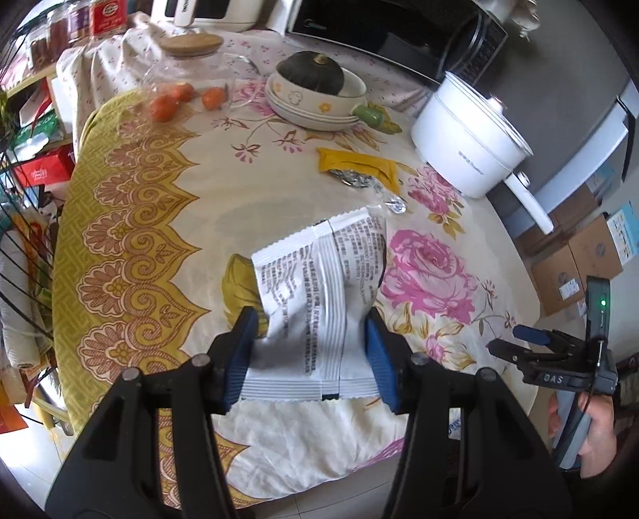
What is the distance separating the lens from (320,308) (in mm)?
106

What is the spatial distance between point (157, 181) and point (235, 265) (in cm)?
13.8

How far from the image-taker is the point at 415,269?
0.279 metres

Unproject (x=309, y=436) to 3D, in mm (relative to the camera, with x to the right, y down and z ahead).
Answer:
(0, 156, 163)

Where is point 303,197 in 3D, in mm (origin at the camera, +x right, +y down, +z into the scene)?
(-6, -63, 280)

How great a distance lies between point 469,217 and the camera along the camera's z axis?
1.266ft

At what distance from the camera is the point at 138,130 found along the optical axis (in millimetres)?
252

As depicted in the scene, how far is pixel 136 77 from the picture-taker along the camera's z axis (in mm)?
282

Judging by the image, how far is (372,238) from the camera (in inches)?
4.49

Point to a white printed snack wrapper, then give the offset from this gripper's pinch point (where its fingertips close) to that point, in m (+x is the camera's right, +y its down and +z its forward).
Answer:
[324, 296], offset (0.007, -0.015, -0.024)

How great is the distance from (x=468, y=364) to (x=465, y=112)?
38.0cm

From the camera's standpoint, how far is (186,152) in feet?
0.855

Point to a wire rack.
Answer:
[24,321]

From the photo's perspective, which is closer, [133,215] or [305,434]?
[305,434]

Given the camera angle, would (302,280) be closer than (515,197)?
Yes

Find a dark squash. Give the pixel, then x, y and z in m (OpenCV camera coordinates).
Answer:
[316,88], at (0.010, -0.228, 0.289)

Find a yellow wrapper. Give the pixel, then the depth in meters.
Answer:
(360, 166), 0.308 meters

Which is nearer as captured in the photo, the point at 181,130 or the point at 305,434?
the point at 305,434

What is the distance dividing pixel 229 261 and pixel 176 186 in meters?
0.109

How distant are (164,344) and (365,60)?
1.846 feet

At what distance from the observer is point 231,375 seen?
0.232 feet
